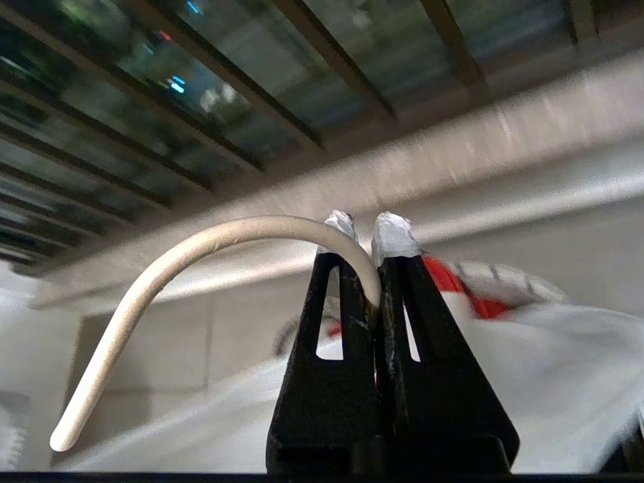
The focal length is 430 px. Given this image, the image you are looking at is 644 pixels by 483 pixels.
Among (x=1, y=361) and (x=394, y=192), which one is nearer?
(x=394, y=192)

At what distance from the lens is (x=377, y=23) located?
52.7cm

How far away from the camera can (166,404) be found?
1227mm

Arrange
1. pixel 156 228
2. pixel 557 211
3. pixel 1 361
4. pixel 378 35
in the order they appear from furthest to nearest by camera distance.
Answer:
1. pixel 1 361
2. pixel 156 228
3. pixel 557 211
4. pixel 378 35

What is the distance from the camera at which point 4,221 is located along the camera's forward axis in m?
1.00

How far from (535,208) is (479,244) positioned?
0.465 feet

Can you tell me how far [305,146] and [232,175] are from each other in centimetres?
18.4

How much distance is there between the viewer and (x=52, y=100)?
2.003 ft

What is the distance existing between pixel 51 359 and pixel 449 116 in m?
1.42

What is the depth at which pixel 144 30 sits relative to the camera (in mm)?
512

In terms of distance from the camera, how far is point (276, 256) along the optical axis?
36.99 inches

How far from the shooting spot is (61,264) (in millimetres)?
1214

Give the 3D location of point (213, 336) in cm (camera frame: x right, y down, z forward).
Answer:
(-29.8, 26.2, 119.8)

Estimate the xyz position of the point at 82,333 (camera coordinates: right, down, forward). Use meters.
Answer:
(-0.822, 0.317, 1.488)

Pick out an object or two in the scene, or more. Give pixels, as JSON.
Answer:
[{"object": "white hanger", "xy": [191, 258]}]

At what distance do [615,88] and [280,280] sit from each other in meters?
0.78

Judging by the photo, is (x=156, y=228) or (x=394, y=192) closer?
(x=394, y=192)

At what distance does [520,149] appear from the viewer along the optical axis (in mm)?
563
